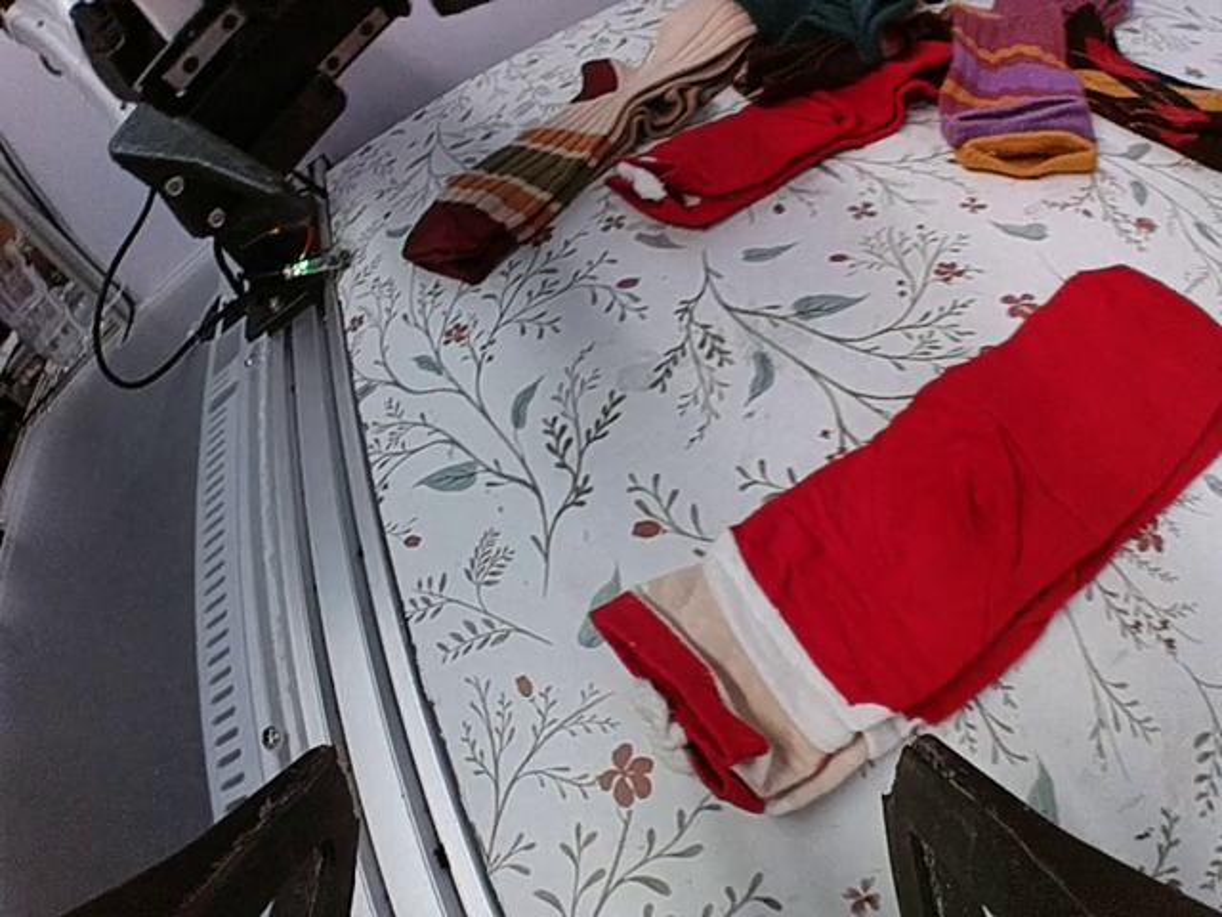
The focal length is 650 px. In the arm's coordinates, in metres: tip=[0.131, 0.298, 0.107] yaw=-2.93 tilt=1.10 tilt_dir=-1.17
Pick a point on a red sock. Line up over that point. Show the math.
Red sock: at (722, 163)
Spot straight below the gripper: (737, 818)
Error right in the image ≈ 0.034 m (measured parallel to the ground, though from here the point appears left of the landing spot)
Error up in the image ≈ 0.292 m
Image right, in the arm's axes = (cos(yaw), sin(yaw)) = (cos(-2.93), sin(-2.93)) = (-0.978, -0.210)
Image up, in the arm's axes = (-sin(yaw), cos(yaw)) = (0.210, -0.978)
Move = error right × image right + error up × image up = 0.034 × (-0.978, -0.210) + 0.292 × (0.210, -0.978) = (0.028, -0.293) m
Goal = tip + move = (0.131, 0.298) + (0.028, -0.293) = (0.159, 0.005) m
Length of the move = √(0.028² + (-0.293)²) = 0.294 m
Lined up already (within 0.02 m)? 0.294 ≥ 0.02, so no
